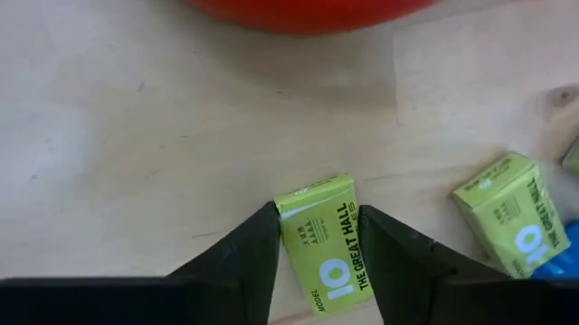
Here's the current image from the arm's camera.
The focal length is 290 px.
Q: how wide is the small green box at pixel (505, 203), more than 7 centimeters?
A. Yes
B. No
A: B. No
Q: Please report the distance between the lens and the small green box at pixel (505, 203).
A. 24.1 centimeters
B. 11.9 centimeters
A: B. 11.9 centimeters
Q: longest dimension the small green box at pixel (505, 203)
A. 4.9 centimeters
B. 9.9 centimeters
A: A. 4.9 centimeters
